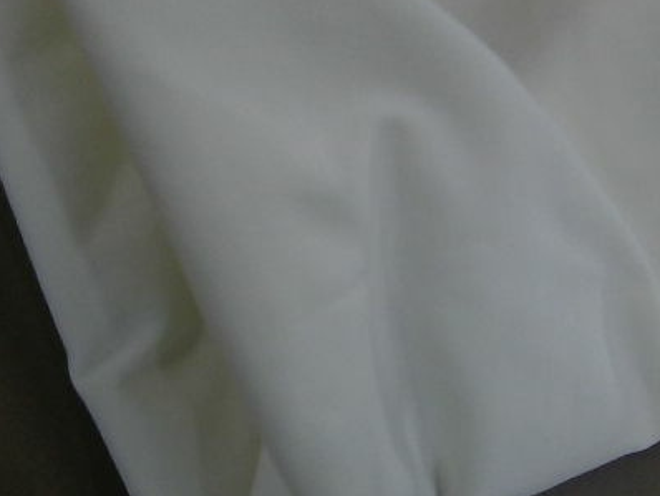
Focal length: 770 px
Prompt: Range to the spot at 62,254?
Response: 6.3 inches

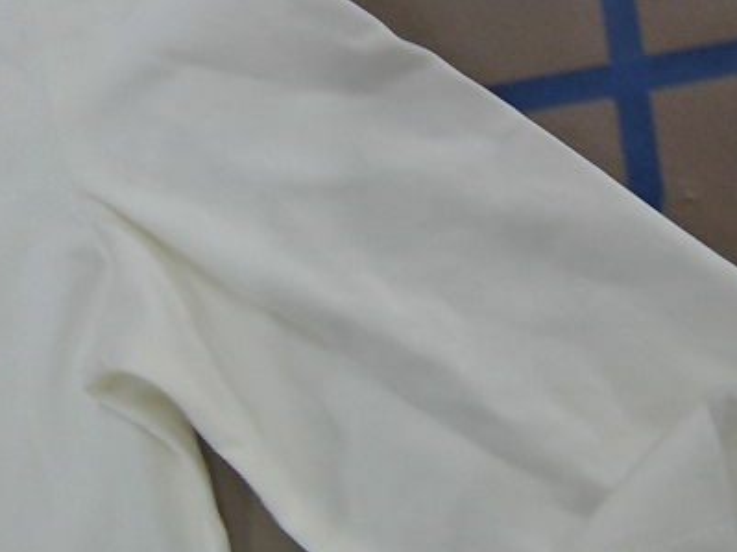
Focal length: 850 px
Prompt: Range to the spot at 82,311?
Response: 11.6 inches

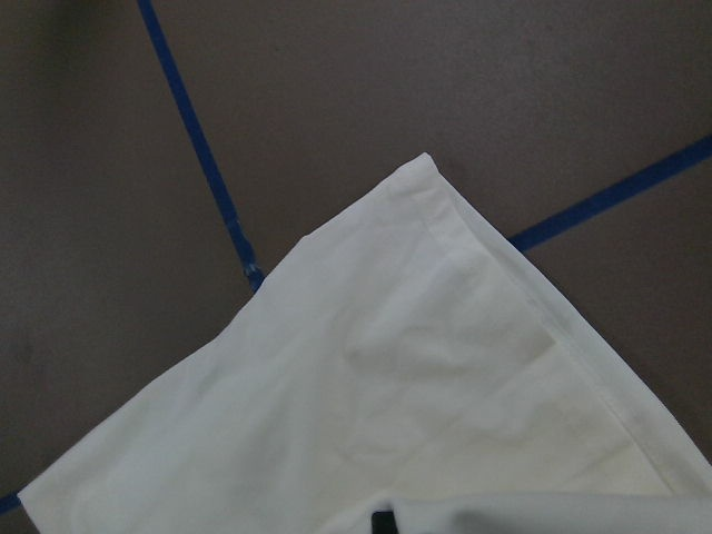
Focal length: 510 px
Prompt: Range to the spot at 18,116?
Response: 15.2 inches

